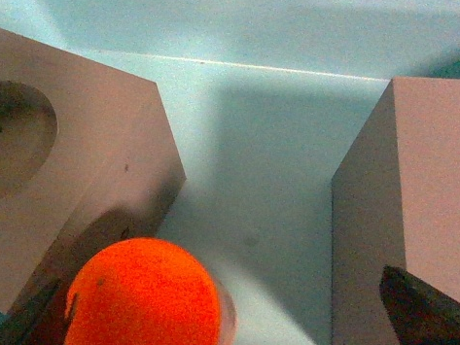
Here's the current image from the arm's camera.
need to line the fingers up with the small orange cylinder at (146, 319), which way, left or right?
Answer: Left.
